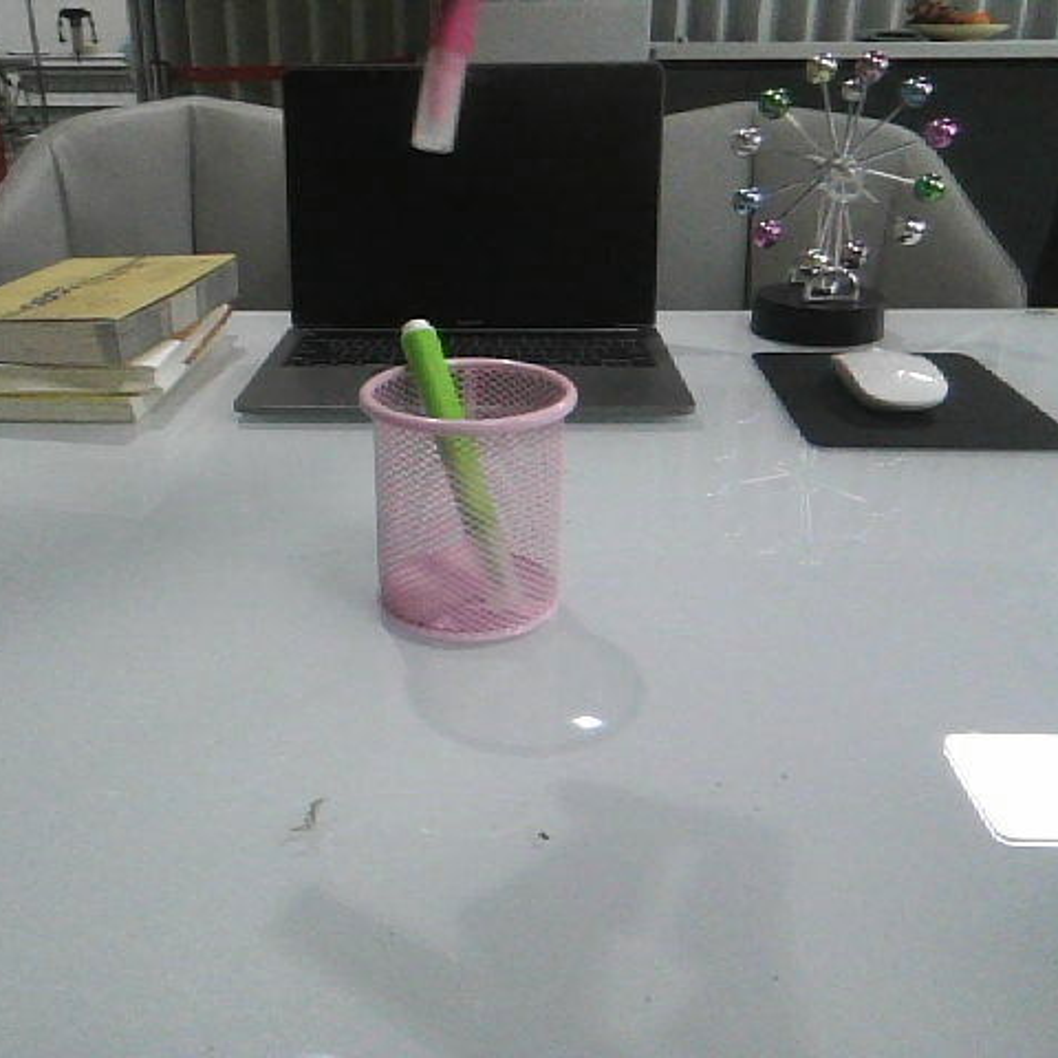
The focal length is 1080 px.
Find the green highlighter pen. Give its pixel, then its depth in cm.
(435, 371), 46.8 cm
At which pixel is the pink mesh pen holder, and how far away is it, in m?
(470, 452), 0.420 m
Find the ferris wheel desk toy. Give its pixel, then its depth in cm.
(805, 214), 112.0 cm
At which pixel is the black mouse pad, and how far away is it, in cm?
(821, 395), 75.6 cm
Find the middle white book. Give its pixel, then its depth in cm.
(155, 369), 71.6 cm
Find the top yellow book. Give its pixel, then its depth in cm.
(69, 318), 70.0 cm
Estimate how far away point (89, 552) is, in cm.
54.0
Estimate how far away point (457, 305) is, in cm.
89.2
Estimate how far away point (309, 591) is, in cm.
50.5
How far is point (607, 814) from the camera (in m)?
0.36
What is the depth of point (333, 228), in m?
0.88
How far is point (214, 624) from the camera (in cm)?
47.4
